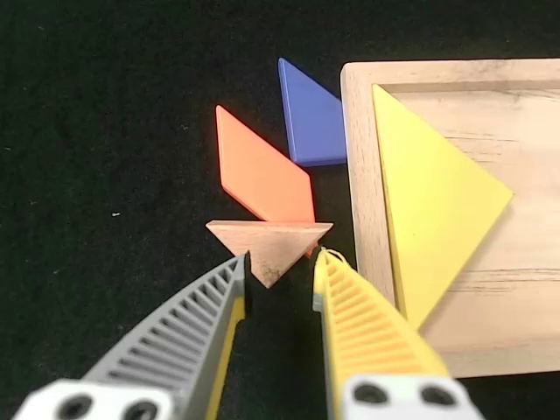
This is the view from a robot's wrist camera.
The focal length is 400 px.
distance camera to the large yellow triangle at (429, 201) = 152 millimeters
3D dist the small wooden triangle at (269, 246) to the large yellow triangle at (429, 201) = 63 millimeters
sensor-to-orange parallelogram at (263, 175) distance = 158 millimeters
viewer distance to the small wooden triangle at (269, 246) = 146 millimeters
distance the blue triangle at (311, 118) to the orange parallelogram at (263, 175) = 32 millimeters
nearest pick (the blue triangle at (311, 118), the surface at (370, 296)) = the surface at (370, 296)
